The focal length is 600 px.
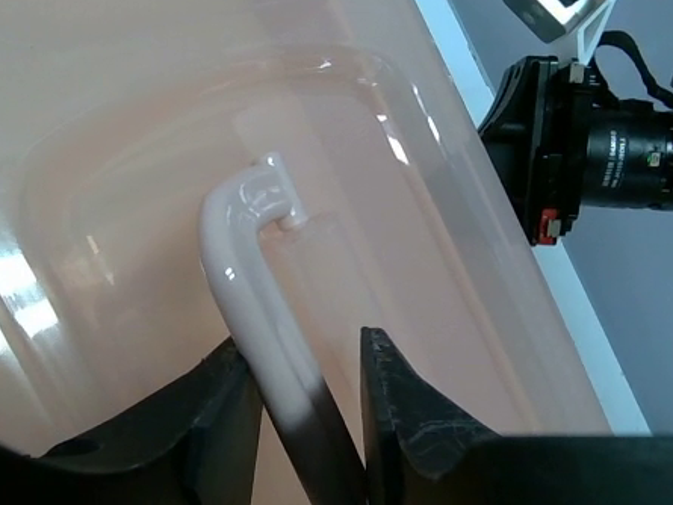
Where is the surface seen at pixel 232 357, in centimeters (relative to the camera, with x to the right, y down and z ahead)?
(-2.1, 2.1, 11.7)

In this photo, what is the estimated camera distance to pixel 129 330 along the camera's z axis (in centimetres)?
19.6

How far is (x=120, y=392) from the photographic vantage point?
0.625 feet

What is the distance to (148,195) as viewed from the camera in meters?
0.208

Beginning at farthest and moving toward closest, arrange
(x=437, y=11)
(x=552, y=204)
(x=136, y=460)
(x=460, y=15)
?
1. (x=460, y=15)
2. (x=437, y=11)
3. (x=552, y=204)
4. (x=136, y=460)

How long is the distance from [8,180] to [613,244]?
0.583 m

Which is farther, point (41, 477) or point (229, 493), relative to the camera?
point (229, 493)

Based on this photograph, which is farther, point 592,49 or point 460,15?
point 460,15

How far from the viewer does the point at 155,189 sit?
8.27 inches

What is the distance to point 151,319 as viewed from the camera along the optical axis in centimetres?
20.1

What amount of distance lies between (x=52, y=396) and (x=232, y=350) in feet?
0.285

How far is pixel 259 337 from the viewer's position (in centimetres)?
12.2

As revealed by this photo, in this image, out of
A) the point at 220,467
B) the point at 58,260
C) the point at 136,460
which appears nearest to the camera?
the point at 136,460

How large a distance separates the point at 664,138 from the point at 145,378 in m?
0.281

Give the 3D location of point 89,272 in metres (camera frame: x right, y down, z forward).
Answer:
(-0.080, 0.007, 0.192)

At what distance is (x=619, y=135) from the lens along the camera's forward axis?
31.0cm

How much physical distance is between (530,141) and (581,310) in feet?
1.094

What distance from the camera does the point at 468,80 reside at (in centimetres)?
57.6

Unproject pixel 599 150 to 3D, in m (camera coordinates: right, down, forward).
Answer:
(0.137, -0.053, 0.310)

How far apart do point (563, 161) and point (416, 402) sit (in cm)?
25.2

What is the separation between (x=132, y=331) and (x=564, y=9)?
27.2cm

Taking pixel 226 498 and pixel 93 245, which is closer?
pixel 226 498

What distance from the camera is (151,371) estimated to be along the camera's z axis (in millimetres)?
198
